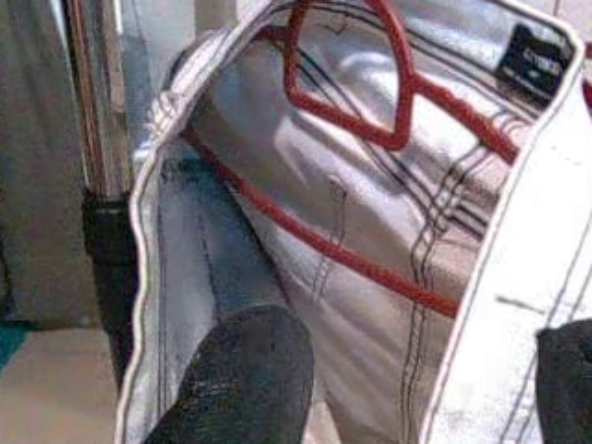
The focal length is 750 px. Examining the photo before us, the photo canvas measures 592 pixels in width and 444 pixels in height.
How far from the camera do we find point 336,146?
0.336 metres

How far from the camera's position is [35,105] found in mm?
1223

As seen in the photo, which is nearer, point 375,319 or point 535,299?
point 535,299

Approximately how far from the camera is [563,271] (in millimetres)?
214

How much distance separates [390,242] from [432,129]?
0.173 feet

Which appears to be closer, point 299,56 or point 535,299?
point 535,299

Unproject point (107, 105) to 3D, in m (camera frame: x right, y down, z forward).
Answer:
(-0.080, -0.049, 0.335)

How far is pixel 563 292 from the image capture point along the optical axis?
214 millimetres

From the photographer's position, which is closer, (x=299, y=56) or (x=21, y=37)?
(x=299, y=56)

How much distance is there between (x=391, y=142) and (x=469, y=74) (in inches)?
1.70

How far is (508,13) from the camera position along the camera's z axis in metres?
0.295

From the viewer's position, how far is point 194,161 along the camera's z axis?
372 mm

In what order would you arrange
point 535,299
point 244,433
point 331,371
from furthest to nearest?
point 331,371
point 535,299
point 244,433

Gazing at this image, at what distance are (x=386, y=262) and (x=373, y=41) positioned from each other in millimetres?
95

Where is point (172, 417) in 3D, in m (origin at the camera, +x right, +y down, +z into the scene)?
(-0.012, 0.020, 0.075)

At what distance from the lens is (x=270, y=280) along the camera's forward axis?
1.280 ft

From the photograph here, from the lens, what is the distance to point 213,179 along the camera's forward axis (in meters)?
0.378

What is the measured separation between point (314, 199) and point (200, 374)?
0.275m

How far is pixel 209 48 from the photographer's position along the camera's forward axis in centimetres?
33.8

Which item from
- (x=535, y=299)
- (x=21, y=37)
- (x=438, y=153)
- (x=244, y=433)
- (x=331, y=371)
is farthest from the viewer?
(x=21, y=37)

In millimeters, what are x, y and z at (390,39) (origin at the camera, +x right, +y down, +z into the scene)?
(36, -69, 288)

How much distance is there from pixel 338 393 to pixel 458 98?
166 mm

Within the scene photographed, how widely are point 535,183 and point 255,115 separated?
0.579 ft
